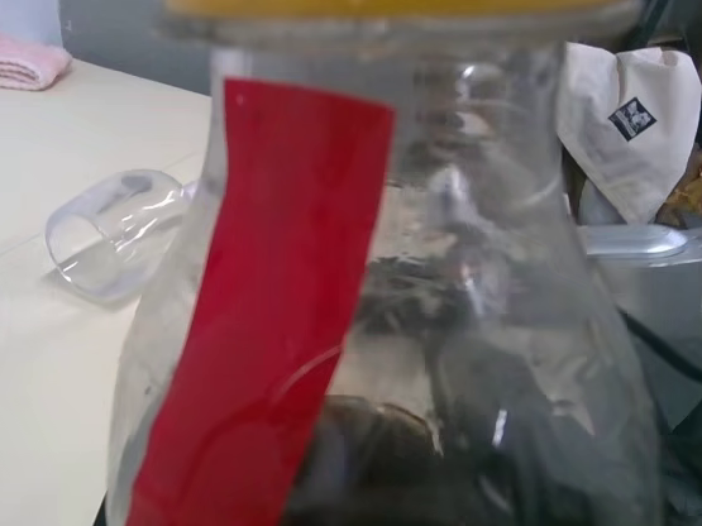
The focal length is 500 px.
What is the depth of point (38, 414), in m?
0.233
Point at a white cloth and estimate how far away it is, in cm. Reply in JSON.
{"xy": [630, 128], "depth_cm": 84.9}
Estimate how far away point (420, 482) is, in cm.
8.0
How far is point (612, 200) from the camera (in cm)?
90.1
